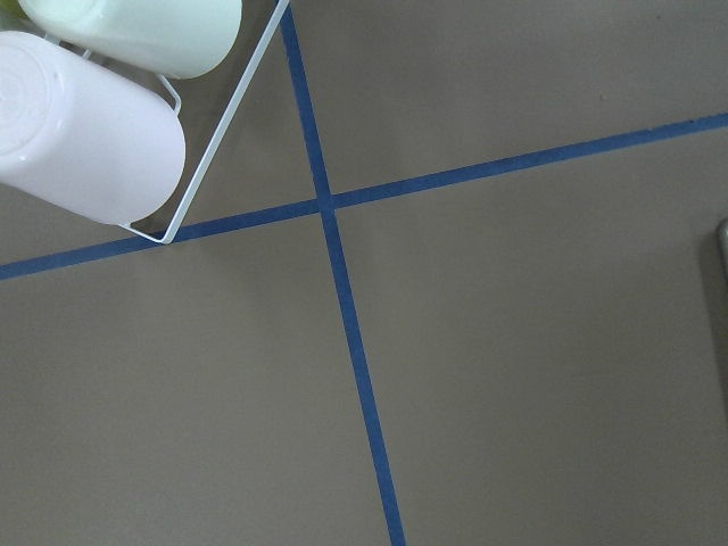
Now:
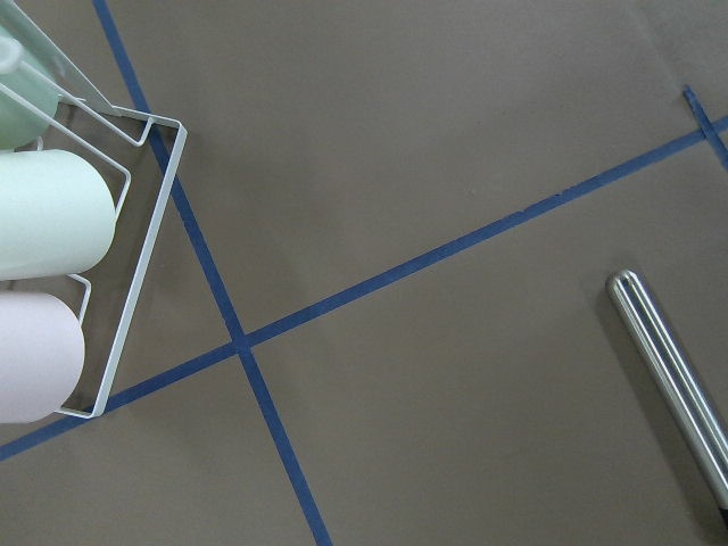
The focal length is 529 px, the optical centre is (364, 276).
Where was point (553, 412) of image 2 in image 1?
[626, 342]
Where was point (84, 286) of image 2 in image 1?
[174, 100]
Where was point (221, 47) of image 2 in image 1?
out of view
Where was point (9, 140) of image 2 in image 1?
out of view
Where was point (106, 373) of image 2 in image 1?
[183, 202]
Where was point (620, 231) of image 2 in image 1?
out of view
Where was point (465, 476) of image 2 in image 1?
[523, 384]
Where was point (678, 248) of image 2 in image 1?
out of view
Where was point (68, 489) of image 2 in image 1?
[125, 309]
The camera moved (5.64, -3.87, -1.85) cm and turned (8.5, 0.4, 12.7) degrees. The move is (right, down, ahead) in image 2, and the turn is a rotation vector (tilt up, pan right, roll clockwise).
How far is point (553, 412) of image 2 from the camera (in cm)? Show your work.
Same point in image 1: (626, 342)
Lens distortion: small
With the camera's turn undone = (626, 342) rotated by (-8.5, -0.4, -12.7) degrees = (644, 362)
Shift in x = 644 - 553 = 91 px
Pixels from centre = 644 - 364 = 280 px
Depth = (focal length × move right - pixels from centre × move ahead) / shift = (529 × 5.64 - 280 × (-1.85)) / 91 = (2983.56 - (-518)) / 91 = 3501.56 / 91 = 38.5 cm
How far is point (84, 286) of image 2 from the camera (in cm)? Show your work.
Same point in image 1: (174, 100)
Lens distortion: small
With the camera's turn undone = (174, 100) rotated by (-8.5, -0.4, -12.7) degrees = (151, 227)
Shift in x = 151 - 84 = 67 px
Pixels from centre = 151 - 364 = -213 px
Depth = (focal length × move right - pixels from centre × move ahead) / shift = (529 × 5.64 - (-213) × (-1.85)) / 67 = (2983.56 - 394.05) / 67 = 2589.51 / 67 = 38.6 cm
